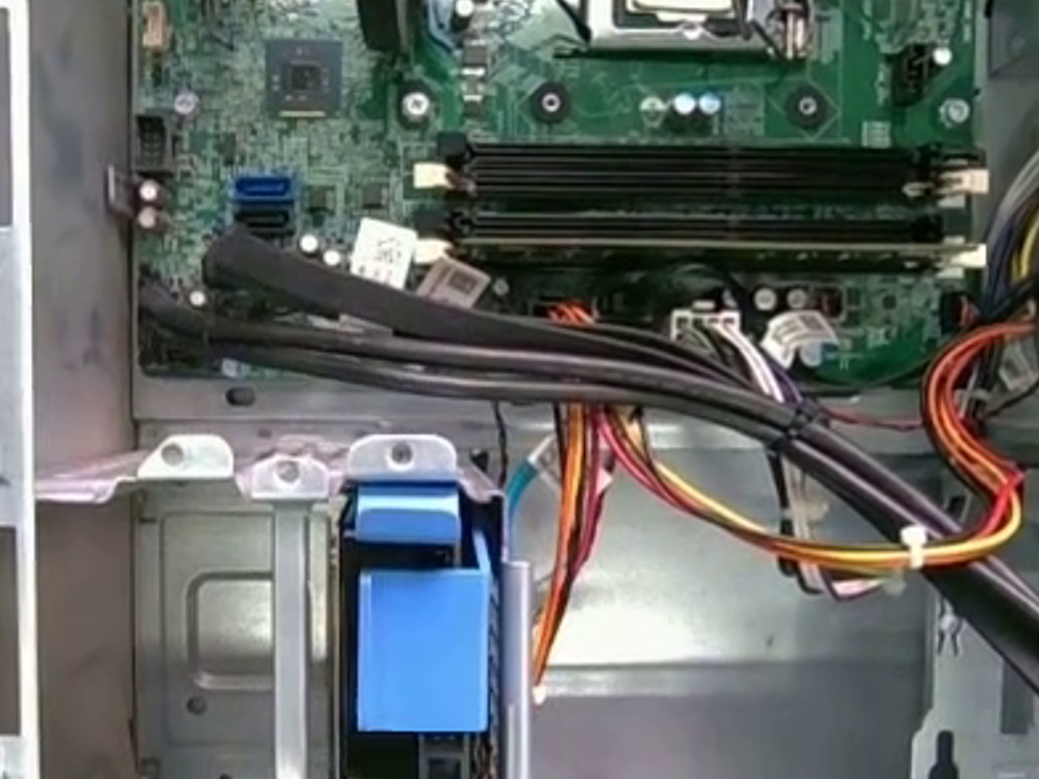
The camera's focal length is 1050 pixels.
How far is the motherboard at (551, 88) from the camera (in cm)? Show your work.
Actual size ≈ 24.4 cm
Endpoints: (133, 88), (974, 88)
Size in the image = 974 - 133 = 841 px
Distance from the camera = focal length · actual size / size in the image = 1050 · 24.4 / 841 = 30.5 cm
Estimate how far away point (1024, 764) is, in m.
0.270
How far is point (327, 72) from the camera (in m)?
0.300
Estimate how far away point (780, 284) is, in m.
0.299
